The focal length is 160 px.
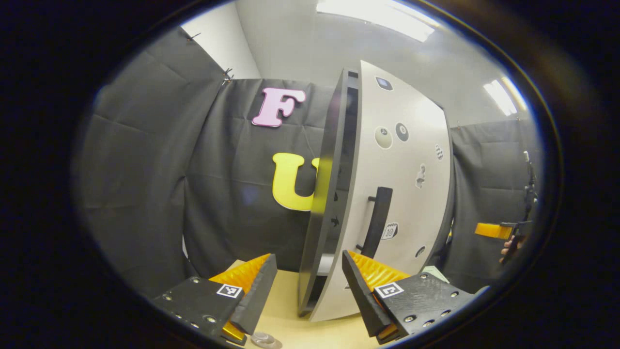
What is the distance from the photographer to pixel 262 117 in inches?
32.42

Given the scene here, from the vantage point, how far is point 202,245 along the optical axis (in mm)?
693

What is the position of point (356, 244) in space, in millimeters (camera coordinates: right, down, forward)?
(87, 143, 252)

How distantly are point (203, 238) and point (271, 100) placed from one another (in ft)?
3.440

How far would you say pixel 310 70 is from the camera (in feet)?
5.890

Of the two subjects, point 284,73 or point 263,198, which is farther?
point 284,73

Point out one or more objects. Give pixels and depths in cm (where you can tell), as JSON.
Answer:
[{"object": "clear round coaster", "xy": [265, 340]}, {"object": "pale door", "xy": [406, 160]}, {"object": "black vertical handle", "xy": [377, 221], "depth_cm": 23.7}, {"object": "tall cabinet", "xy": [330, 193], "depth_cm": 31.8}]

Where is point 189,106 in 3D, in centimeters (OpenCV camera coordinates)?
(-70.0, -46.2, 60.2)

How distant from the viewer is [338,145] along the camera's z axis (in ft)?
1.066

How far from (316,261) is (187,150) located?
0.904 m

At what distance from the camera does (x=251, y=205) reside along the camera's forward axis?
75.7 centimetres

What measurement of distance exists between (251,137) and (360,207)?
75.2 centimetres

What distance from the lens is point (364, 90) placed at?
0.261 metres

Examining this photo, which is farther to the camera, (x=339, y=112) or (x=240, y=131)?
(x=240, y=131)

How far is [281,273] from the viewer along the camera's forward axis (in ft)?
2.349

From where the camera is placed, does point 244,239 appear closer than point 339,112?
No

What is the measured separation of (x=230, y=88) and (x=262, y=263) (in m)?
1.200

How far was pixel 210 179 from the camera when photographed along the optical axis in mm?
738
